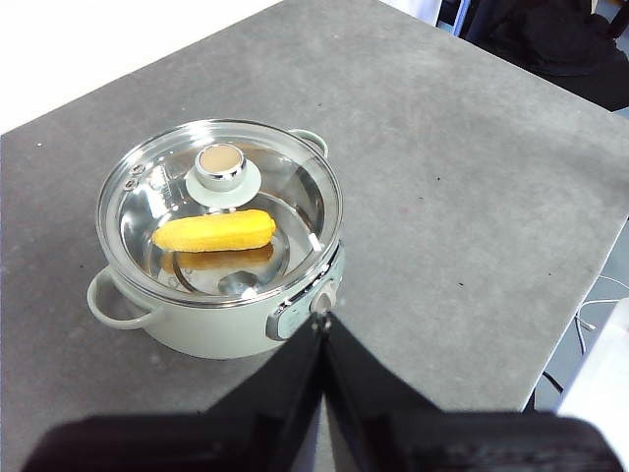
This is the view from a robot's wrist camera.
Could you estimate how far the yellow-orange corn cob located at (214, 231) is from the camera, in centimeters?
It's 47.8 cm away.
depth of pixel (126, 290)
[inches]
That's 16.1 in.
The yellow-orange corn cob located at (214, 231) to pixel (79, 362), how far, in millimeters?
About 203 mm, straight-line.
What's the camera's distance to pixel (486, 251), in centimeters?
Somewhere near 60.6 cm.
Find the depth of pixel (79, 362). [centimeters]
Looks like 48.3 cm.
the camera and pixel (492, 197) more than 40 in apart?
No
